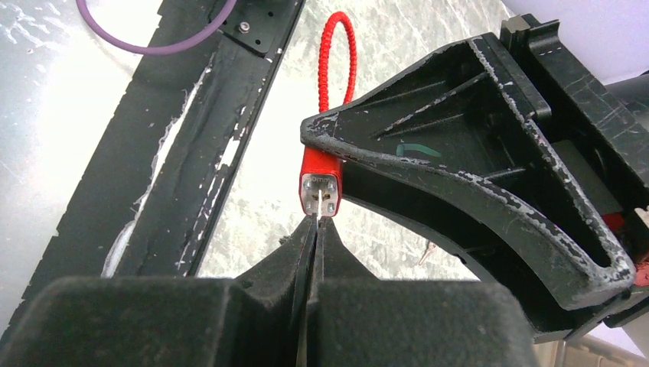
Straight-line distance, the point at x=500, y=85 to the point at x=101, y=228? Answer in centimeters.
33.2 cm
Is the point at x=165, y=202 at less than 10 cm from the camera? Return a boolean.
False
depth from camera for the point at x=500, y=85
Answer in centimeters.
11.0 cm
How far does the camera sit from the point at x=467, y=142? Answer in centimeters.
12.3 cm
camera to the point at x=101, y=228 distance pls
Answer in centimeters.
29.7 cm
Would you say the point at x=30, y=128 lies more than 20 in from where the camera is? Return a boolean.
False
